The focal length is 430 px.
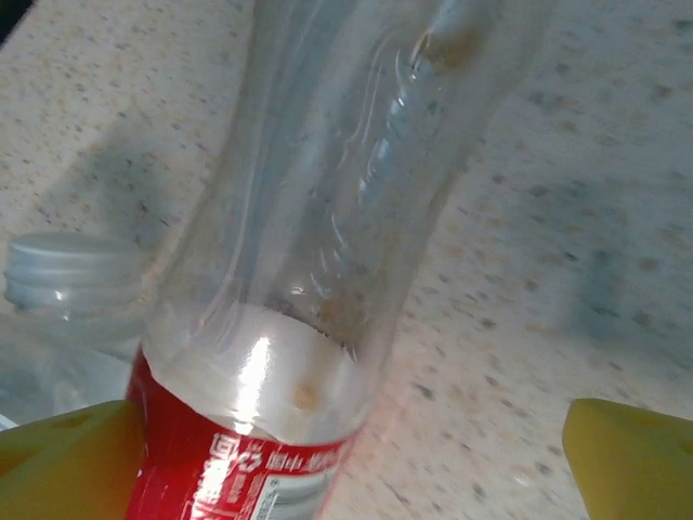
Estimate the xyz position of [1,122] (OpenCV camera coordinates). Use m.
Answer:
(-0.173, -0.071, 0.209)

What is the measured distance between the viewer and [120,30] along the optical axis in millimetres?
170

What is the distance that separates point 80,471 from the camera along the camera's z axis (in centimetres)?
7.2

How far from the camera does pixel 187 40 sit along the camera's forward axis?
0.511 ft

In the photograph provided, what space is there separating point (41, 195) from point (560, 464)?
23.8 cm

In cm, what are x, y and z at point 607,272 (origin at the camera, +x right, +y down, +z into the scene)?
(6.5, 0.2, 10.5)

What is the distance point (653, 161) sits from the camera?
0.326ft

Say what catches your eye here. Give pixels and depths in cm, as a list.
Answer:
- plastic bottle (326, 271): 13.9 cm

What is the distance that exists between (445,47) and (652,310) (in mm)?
87

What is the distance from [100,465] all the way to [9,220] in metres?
0.20

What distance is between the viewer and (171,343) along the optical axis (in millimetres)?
92

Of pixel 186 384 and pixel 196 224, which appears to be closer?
pixel 186 384

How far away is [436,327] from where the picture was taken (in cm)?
12.5

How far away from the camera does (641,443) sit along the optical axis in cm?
7.0

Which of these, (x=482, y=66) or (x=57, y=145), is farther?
(x=57, y=145)

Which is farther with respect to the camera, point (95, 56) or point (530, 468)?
point (95, 56)

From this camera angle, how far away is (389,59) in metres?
0.12
